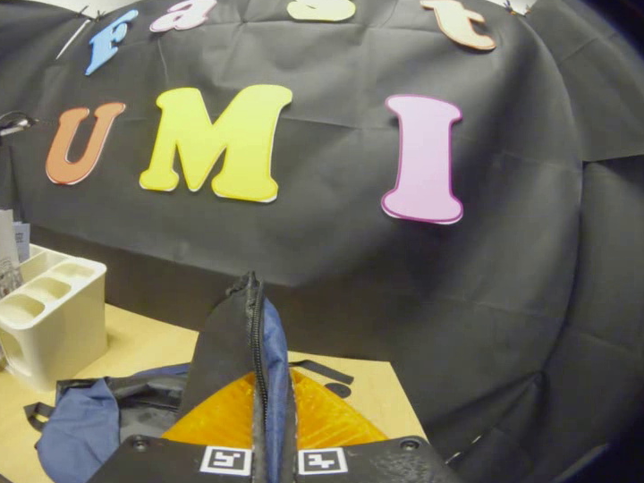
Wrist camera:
Measured point to point, the surface at x=100, y=259 and the schoolbag at x=98, y=426 are 22.0 inches apart.
In terms of distance to the camera, between the schoolbag at x=98, y=426 and the surface at x=259, y=401 the larger belongs to the schoolbag at x=98, y=426.
The real-world distance between the surface at x=403, y=280 and the surface at x=259, y=401 is approximately 20.7 inches.
The scene depth at the surface at x=485, y=384 is 22.7 inches.
In this image, the depth of the surface at x=438, y=207 is roughly 21.4 inches.
